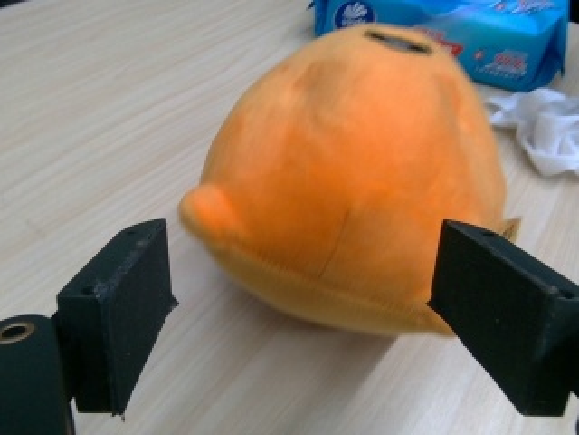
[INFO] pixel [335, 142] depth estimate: 0.131 m
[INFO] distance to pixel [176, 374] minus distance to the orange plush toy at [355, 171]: 0.041 m
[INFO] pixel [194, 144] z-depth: 0.267 m
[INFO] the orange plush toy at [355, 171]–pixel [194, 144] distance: 0.166 m
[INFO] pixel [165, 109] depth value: 0.288 m
